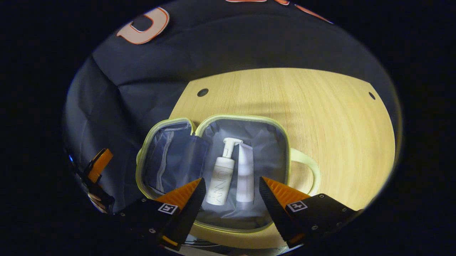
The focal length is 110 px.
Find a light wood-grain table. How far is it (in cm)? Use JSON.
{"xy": [320, 113], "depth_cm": 26.0}
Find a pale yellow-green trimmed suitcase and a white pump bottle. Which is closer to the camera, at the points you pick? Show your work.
Pale yellow-green trimmed suitcase: pixel (286, 167), depth ≈ 17.6 cm
White pump bottle: pixel (222, 174), depth ≈ 21.2 cm
Compare the depths: 17.6 < 21.2
Closer to the camera: pale yellow-green trimmed suitcase
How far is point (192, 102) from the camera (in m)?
0.465
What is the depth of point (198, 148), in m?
0.254
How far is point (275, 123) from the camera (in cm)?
21.5
